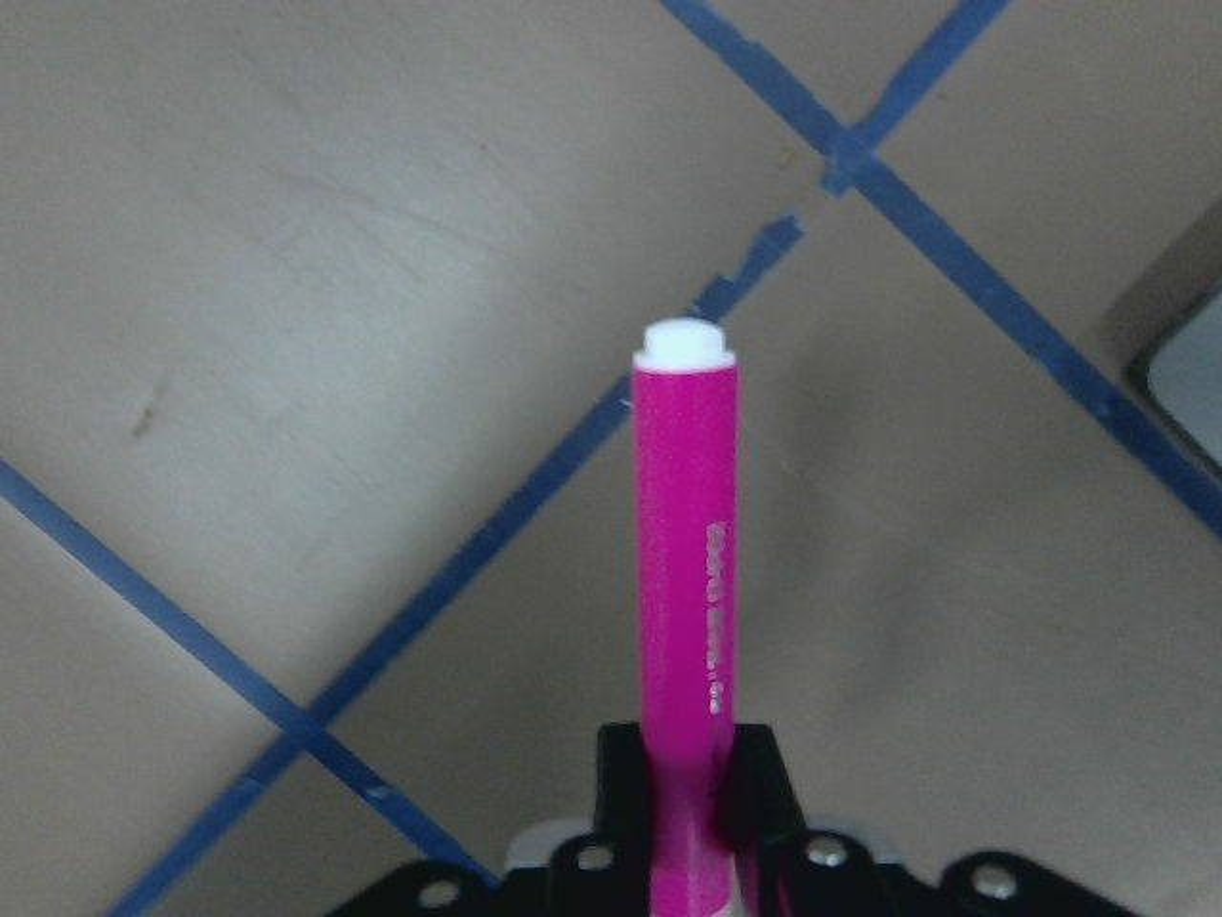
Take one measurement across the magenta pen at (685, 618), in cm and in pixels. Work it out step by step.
Real size ≈ 1.5 cm
Edge pixels: (640, 618), (734, 618)
Size in the image = 734 - 640 = 94 px
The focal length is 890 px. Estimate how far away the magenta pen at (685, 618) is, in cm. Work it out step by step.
Distance = focal length × real size / size in the image = 890 × 1.5 / 94 = 14.2 cm
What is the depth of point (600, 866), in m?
0.111
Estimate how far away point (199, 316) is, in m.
0.262
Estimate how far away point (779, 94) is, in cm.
24.1
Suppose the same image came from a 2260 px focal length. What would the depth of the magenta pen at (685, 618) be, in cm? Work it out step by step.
Distance = focal length × real size / size in the image = 2260 × 1.5 / 94 = 36.1 cm
